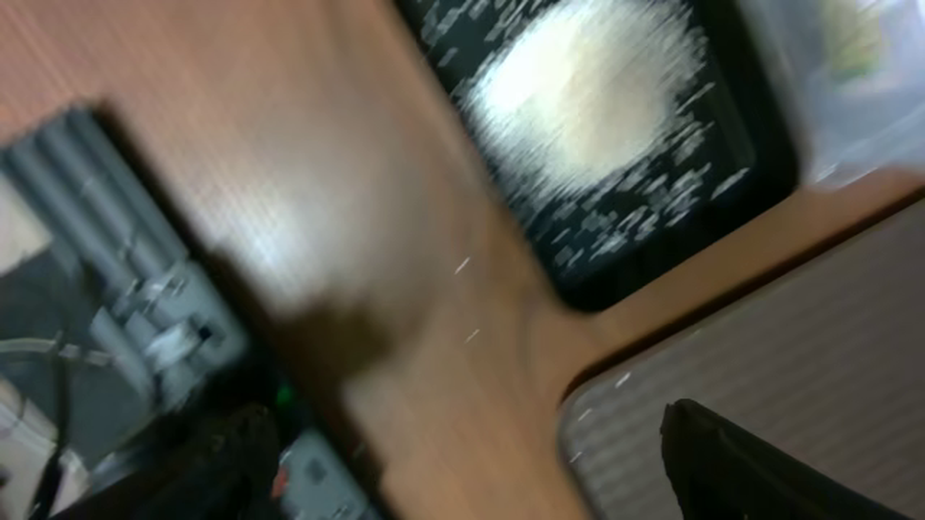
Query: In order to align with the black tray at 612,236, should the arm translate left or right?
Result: right
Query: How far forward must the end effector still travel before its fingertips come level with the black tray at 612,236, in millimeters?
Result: 230 millimeters
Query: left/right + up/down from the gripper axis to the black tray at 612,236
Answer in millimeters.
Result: 102 millimeters to the right and 56 millimeters down
